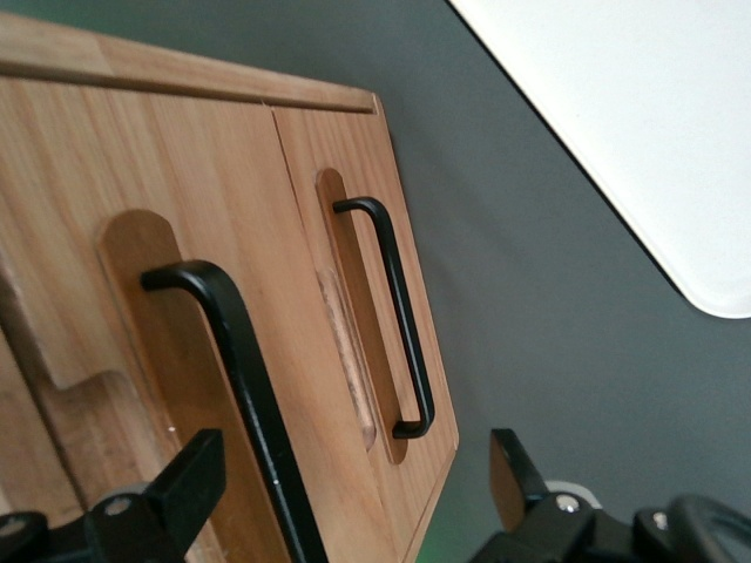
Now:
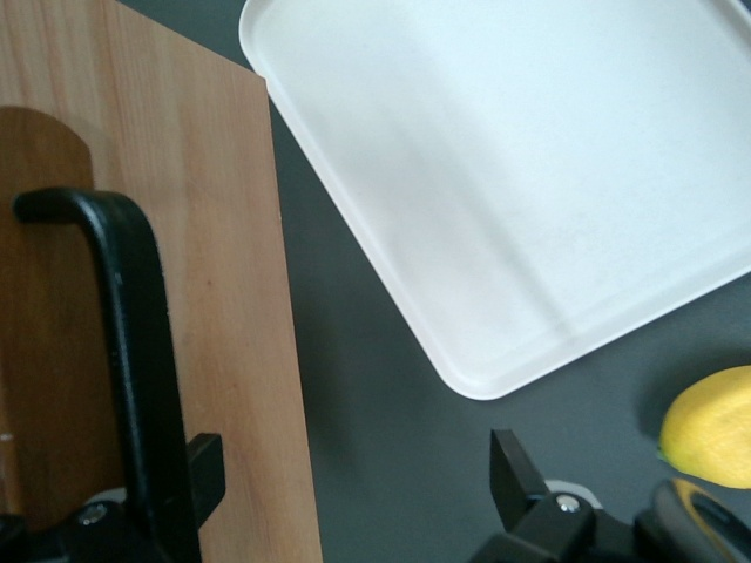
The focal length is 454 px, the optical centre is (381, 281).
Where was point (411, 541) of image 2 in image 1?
[634, 458]
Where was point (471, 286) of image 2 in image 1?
[721, 202]
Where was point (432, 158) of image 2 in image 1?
[677, 64]
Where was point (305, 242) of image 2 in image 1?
[505, 174]
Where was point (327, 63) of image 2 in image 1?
out of view
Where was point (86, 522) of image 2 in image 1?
on the gripper
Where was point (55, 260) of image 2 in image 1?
moved
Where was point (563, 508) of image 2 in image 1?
on the gripper
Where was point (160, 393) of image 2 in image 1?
on the gripper
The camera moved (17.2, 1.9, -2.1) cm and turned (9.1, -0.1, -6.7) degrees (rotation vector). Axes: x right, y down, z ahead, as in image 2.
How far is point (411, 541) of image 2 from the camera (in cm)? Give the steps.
Same point in image 1: (634, 458)
Lens distortion: small
Without the rotation = (634, 458) rotated by (-9.1, 0.1, 6.7) degrees = (628, 580)
Disparity in x = 628 - 411 = 217 px
Pixels from centre = 628 - 381 = 247 px
Depth = (focal length · move right - pixels from centre · move ahead) / disparity = (454 · 17.2 - 247 · (-2.1)) / 217 = (7808.8 - (-518.7)) / 217 = 8327.5 / 217 = 38.4 cm
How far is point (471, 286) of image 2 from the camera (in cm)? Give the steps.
Same point in image 1: (721, 202)
Lens distortion: small
Without the rotation = (721, 202) rotated by (-9.1, 0.1, 6.7) degrees = (722, 314)
Disparity in x = 722 - 471 = 251 px
Pixels from centre = 722 - 381 = 341 px
Depth = (focal length · move right - pixels from centre · move ahead) / disparity = (454 · 17.2 - 341 · (-2.1)) / 251 = (7808.8 - (-716.1)) / 251 = 8524.9 / 251 = 34.0 cm
